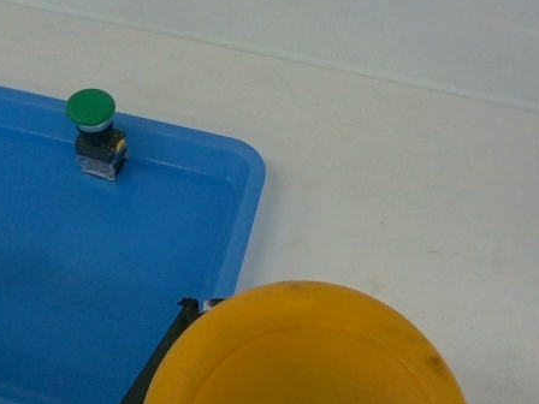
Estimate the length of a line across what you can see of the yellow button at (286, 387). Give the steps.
Real size: about 4.4 cm
Opposite edges: (149, 387), (460, 387)
Size in the image = 460 - 149 = 311 px
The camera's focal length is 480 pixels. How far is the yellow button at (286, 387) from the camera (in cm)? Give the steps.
Depth = focal length * real size / size in the image = 480 * 4.4 / 311 = 6.8 cm
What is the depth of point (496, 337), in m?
0.363
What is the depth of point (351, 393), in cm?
6.5
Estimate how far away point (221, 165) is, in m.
0.421
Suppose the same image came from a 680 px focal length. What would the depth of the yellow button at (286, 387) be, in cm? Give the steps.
Depth = focal length * real size / size in the image = 680 * 4.4 / 311 = 9.6 cm
